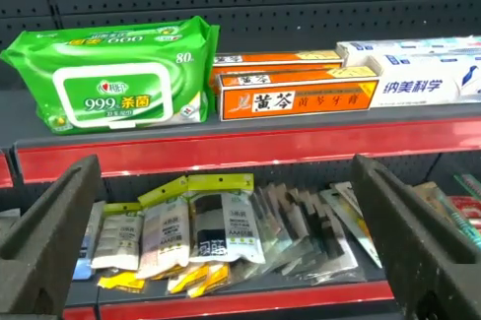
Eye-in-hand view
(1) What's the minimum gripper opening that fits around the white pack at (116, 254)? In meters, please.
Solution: about 0.089 m
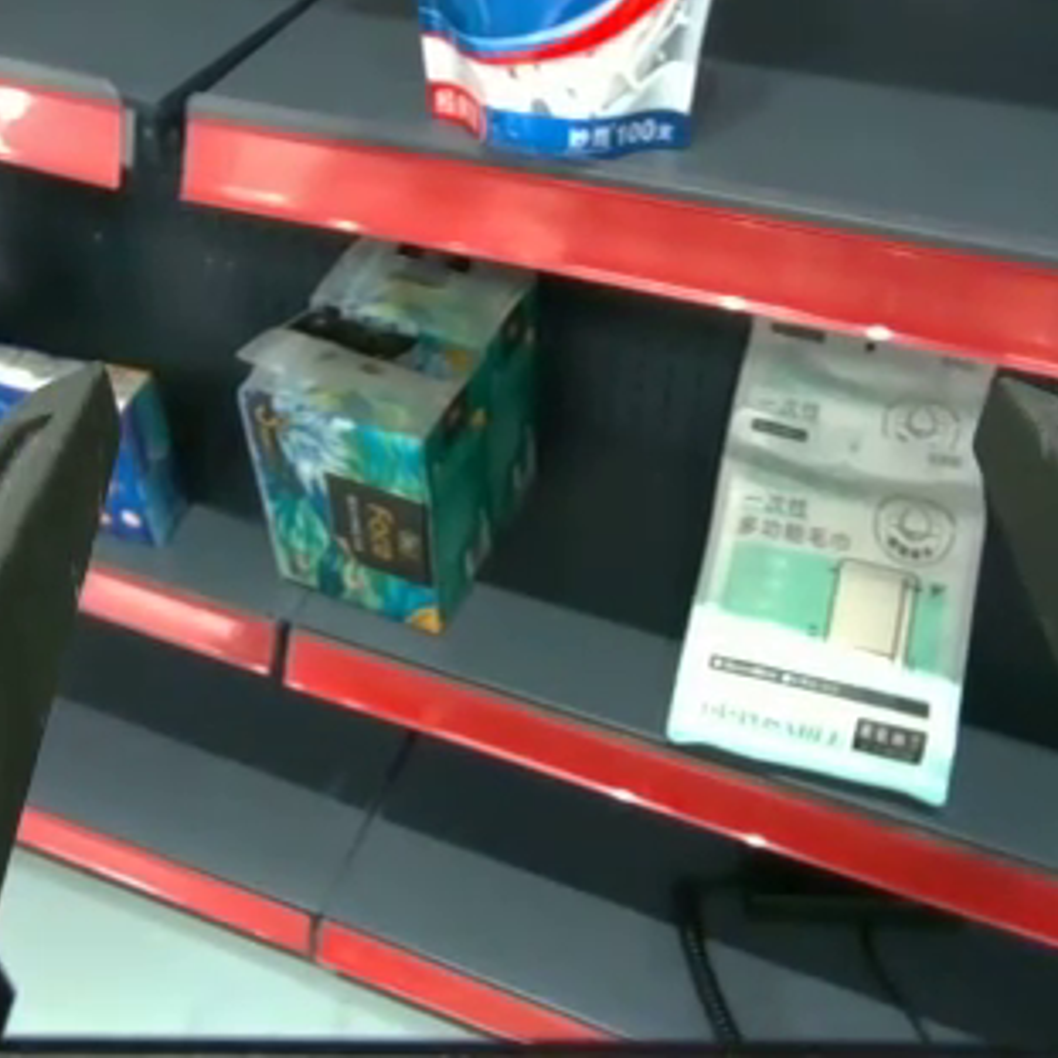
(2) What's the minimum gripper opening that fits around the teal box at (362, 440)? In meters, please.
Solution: about 0.146 m
